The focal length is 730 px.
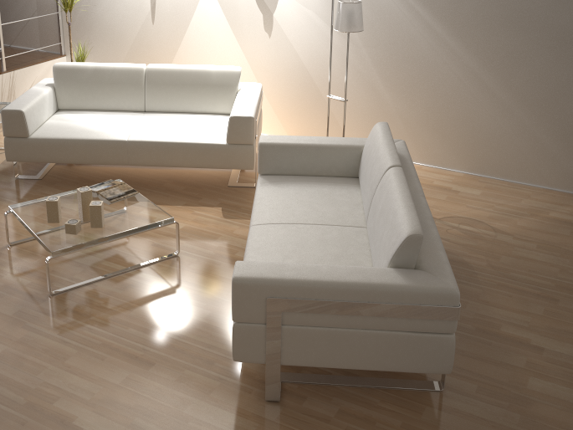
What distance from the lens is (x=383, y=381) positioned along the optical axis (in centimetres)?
334

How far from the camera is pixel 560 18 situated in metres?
4.87

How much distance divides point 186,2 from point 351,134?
1823mm

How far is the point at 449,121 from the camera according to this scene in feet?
18.0

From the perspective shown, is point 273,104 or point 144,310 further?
point 273,104

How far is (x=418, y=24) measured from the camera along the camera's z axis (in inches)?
209

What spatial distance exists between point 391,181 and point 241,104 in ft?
6.15

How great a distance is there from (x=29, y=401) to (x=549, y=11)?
3953 mm

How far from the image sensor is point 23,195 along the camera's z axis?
5011 mm

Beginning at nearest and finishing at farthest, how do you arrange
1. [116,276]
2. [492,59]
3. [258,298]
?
[258,298]
[116,276]
[492,59]

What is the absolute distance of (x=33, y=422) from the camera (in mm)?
3024

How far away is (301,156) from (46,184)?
1.99m

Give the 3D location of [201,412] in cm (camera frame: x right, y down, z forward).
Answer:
(-36, 81, 312)

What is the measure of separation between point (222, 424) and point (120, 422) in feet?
1.34

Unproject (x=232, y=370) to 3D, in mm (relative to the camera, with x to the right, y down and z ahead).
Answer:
(-243, 688, 3377)

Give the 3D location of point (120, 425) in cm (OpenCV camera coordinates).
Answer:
(-67, 84, 303)

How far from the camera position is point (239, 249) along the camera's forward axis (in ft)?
14.4

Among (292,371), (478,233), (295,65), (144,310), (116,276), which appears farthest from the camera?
(295,65)

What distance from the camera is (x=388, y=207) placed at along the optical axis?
11.0ft

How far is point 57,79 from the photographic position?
5.45 m

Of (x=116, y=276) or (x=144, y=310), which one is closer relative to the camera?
(x=144, y=310)

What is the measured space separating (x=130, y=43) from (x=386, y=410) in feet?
14.8

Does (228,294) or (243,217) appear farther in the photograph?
(243,217)
